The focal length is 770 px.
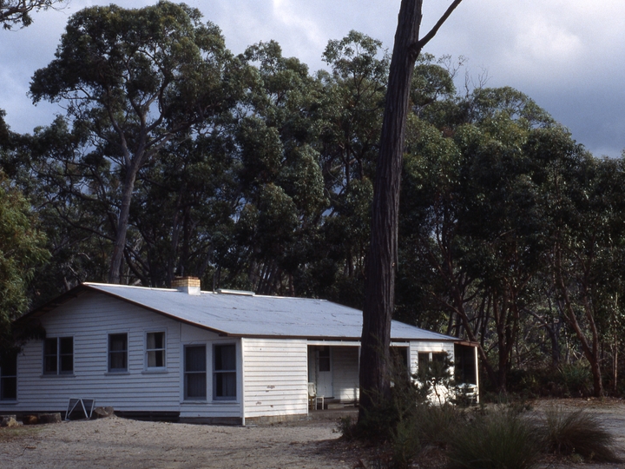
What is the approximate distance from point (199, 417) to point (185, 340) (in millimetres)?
1927

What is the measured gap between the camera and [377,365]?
12954 mm

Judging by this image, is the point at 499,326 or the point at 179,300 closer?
the point at 179,300

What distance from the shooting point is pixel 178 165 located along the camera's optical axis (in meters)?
35.8

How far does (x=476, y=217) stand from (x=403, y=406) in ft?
57.9

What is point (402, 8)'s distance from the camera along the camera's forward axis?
44.7ft

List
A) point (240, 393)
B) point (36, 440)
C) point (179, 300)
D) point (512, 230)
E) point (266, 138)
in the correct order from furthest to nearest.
point (266, 138) → point (512, 230) → point (179, 300) → point (240, 393) → point (36, 440)

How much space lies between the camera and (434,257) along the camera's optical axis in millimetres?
29725

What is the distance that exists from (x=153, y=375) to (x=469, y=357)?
40.1 feet

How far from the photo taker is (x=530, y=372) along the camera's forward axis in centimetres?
2957

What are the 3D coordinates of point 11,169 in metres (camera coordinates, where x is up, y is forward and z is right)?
(2.82, 33.52, -13.10)

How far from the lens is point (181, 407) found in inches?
761

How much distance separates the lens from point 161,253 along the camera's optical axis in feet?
120

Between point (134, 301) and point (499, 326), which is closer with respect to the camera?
point (134, 301)

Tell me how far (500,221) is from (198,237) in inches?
662

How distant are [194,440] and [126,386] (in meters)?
6.74

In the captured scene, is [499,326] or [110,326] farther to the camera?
[499,326]

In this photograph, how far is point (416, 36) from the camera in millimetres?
13523

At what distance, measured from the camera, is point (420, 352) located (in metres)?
25.1

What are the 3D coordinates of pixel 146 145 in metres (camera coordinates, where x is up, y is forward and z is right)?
(4.02, 34.82, -7.51)

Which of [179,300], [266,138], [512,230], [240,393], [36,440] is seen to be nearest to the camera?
[36,440]

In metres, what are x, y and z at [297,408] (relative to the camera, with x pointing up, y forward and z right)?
(-4.50, 19.97, -0.39)

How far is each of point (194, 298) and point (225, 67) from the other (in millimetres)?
14444
